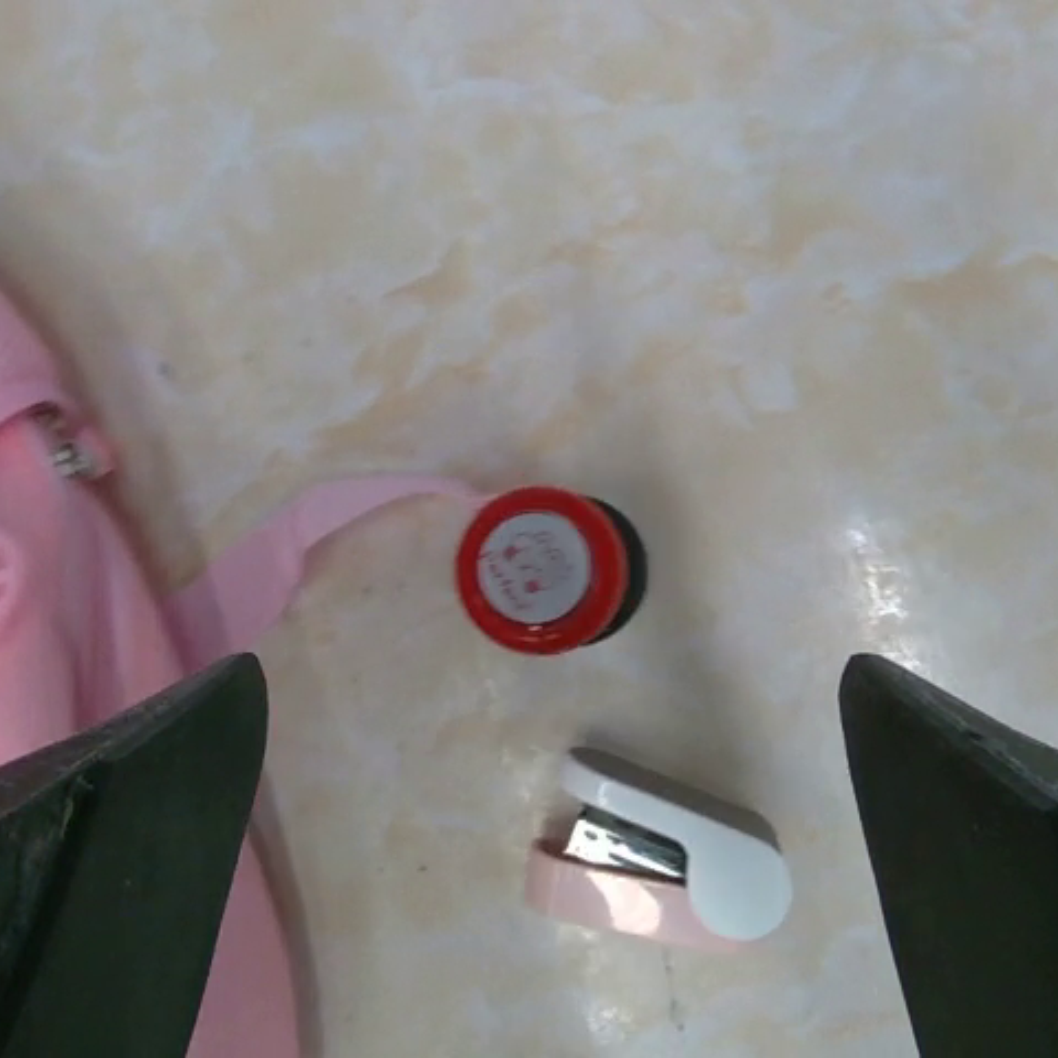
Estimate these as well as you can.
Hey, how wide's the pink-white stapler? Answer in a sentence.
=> The width across the pink-white stapler works out to 4 cm.
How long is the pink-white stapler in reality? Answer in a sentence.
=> The longest measurement of the pink-white stapler is around 6 cm.
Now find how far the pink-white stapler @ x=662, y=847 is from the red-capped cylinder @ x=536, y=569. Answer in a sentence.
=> The distance from the red-capped cylinder to the pink-white stapler is 9 cm.
